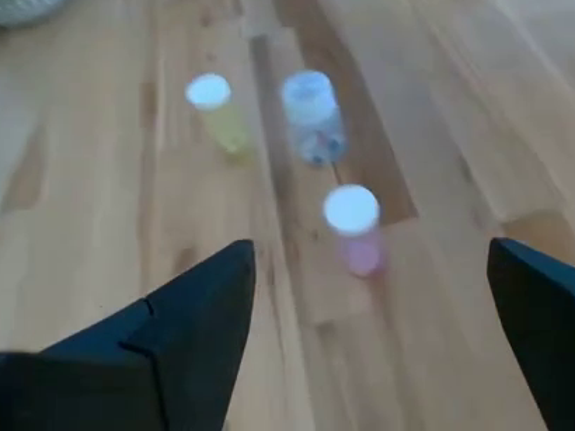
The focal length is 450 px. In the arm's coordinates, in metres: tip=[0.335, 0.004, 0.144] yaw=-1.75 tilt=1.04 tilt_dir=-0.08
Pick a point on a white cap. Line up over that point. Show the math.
White cap: at (349, 204)
Where the gripper would land: (407, 405)
Offset right in the picture ≈ -0.019 m
Offset up in the picture ≈ 0.080 m
Picture right, in the arm's axes = (cos(yaw), sin(yaw)) = (cos(-1.75), sin(-1.75)) = (-0.178, -0.984)
Picture up, in the arm's axes = (-sin(yaw), cos(yaw)) = (0.984, -0.178)
Move = offset right · picture right + offset up · picture up = -0.019 · (-0.178, -0.984) + 0.080 · (0.984, -0.178) = (0.082, 0.004) m
Target = tip + move = (0.335, 0.004) + (0.082, 0.004) = (0.417, 0.008) m
Length of the move = √(0.082² + 0.004²) = 0.082 m
Lined up to begin with (within 0.02 m)? 0.082 ≥ 0.02, so no
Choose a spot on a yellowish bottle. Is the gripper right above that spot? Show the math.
Yellowish bottle: at (209, 87)
Where the gripper would land: (407, 405)
Offset right in the picture ≈ -0.109 m
Offset up in the picture ≈ 0.181 m
Picture right, in the arm's axes = (cos(yaw), sin(yaw)) = (cos(-1.75), sin(-1.75)) = (-0.178, -0.984)
Picture up, in the arm's axes = (-sin(yaw), cos(yaw)) = (0.984, -0.178)
Move = offset right · picture right + offset up · picture up = -0.109 · (-0.178, -0.984) + 0.181 · (0.984, -0.178) = (0.198, 0.075) m
Target = tip + move = (0.335, 0.004) + (0.198, 0.075) = (0.533, 0.079) m
Length of the move = √(0.198² + 0.075²) = 0.212 m
Lined up (within 0.02 m)? 0.212 ≥ 0.02, so no
